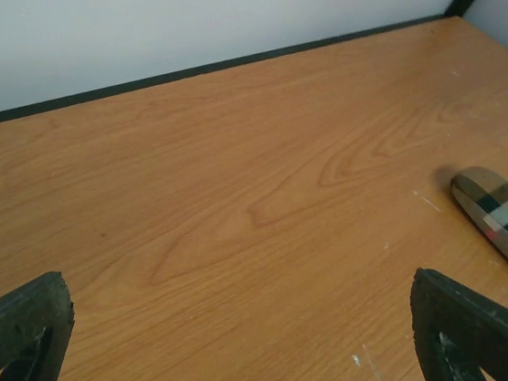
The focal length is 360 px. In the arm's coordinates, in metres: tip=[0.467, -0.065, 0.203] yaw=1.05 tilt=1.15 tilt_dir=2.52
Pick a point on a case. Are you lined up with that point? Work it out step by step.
Case: at (497, 212)
Going straight down, the gripper lands: below the image
Offset right in the image ≈ 0.309 m
Offset up in the image ≈ 0.163 m
Image right, in the arm's axes = (cos(yaw), sin(yaw)) = (cos(1.05), sin(1.05)) = (0.498, 0.867)
Image up, in the arm's axes = (-sin(yaw), cos(yaw)) = (-0.867, 0.498)
Move = offset right · image right + offset up · image up = 0.309 · (0.498, 0.867) + 0.163 · (-0.867, 0.498) = (0.013, 0.349) m
Target = tip + move = (0.467, -0.065) + (0.013, 0.349) = (0.480, 0.284) m
Length of the move = √(0.013² + 0.349²) = 0.349 m
Lined up (within 0.02 m)? 0.349 ≥ 0.02, so no
